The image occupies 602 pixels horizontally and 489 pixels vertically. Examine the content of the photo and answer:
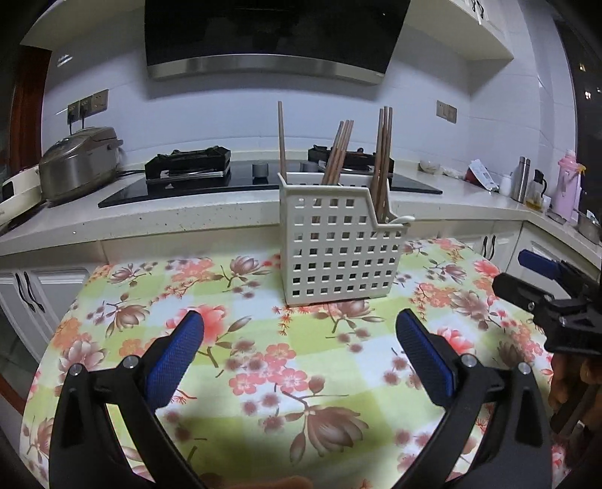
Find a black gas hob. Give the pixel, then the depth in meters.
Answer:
(187, 171), 0.489 meters

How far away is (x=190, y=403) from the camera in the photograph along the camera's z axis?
0.495ft

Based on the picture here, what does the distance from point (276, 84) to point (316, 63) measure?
17.8 centimetres

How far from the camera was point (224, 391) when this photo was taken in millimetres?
169

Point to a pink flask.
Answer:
(568, 181)

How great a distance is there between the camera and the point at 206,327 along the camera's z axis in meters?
0.236

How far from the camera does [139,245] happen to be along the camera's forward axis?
1.090 feet

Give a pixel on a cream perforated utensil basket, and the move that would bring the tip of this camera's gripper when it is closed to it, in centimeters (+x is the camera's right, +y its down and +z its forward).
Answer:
(338, 245), offset (4.0, -3.7, 11.4)

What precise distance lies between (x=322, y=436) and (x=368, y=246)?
0.650 ft

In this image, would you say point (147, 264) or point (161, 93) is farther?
point (161, 93)

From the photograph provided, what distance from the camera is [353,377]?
189 mm

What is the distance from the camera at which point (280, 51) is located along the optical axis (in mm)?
587

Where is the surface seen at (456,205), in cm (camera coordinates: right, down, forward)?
(36.0, -9.6, 44.0)

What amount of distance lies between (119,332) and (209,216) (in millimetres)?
211

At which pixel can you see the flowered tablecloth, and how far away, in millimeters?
(263, 339), 230 millimeters

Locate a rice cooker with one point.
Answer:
(77, 161)

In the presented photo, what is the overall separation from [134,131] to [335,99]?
0.842m

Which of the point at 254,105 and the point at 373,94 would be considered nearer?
the point at 254,105

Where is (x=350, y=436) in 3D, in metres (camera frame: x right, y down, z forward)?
(0.039, 0.149, 0.134)

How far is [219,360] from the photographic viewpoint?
7.82 inches

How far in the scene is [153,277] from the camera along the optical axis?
1.020 ft

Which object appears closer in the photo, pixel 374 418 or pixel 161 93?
pixel 374 418

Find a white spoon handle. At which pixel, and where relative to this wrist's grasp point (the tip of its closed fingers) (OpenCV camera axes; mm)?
(398,219), offset (112, -67, 115)
